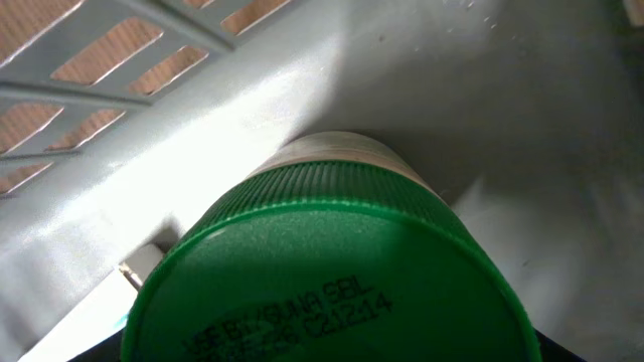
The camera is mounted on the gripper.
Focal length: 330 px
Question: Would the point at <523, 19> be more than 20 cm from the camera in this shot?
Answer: no

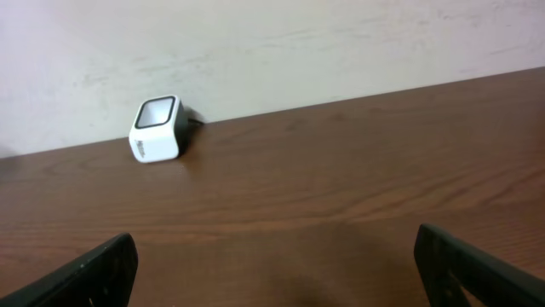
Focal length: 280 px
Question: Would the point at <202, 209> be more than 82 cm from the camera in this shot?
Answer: no

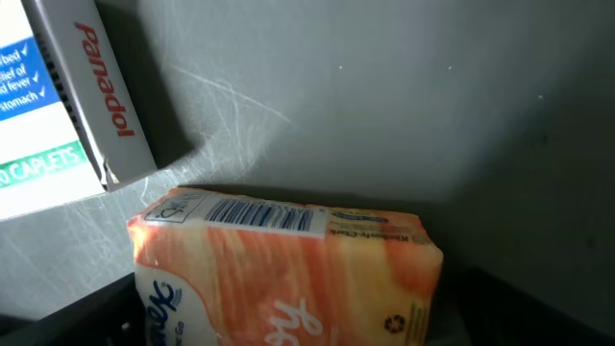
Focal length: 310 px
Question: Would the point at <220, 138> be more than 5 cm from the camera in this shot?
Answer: yes

